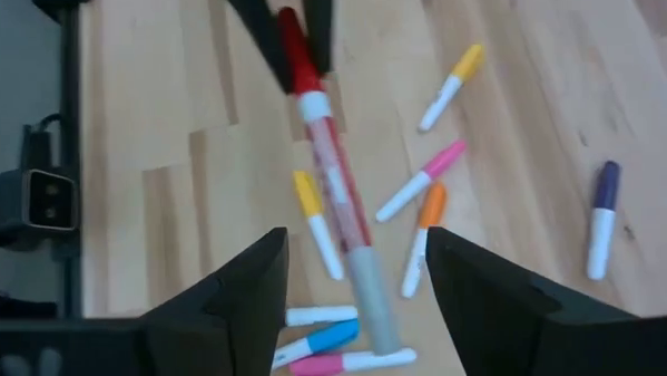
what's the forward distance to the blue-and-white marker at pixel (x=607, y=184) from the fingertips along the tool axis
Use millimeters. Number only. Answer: 152
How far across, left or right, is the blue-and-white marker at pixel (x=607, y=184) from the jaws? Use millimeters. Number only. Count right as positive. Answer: 201
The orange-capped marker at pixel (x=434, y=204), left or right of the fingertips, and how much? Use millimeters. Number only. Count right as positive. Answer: 74
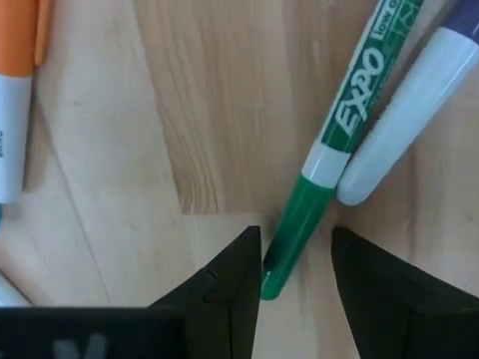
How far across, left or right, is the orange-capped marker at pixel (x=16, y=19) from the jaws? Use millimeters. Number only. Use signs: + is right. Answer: -77
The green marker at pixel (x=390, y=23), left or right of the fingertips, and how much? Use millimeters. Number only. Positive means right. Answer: 16
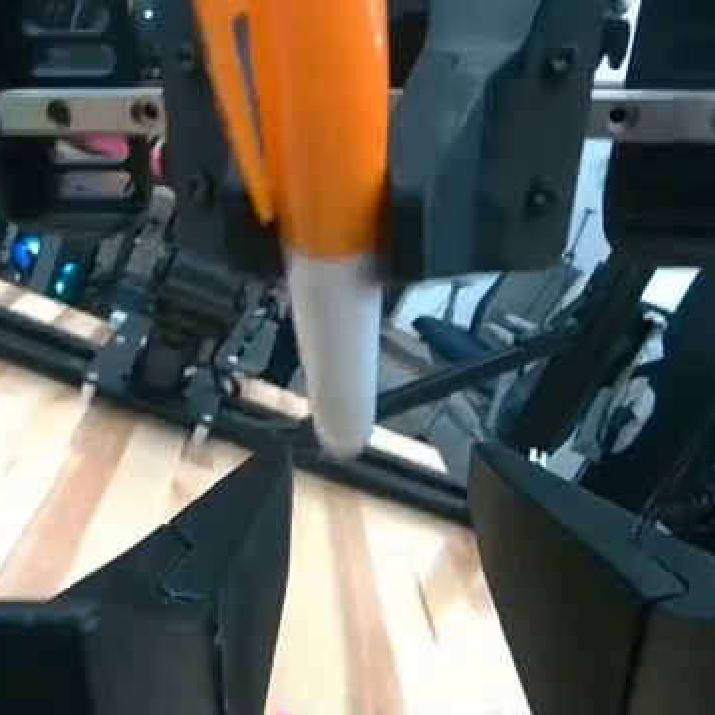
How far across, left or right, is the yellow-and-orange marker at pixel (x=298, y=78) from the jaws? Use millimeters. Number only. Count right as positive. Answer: -13
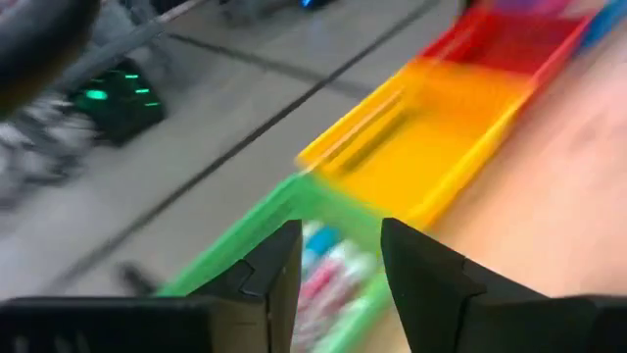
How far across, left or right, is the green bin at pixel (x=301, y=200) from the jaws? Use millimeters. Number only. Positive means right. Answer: -22
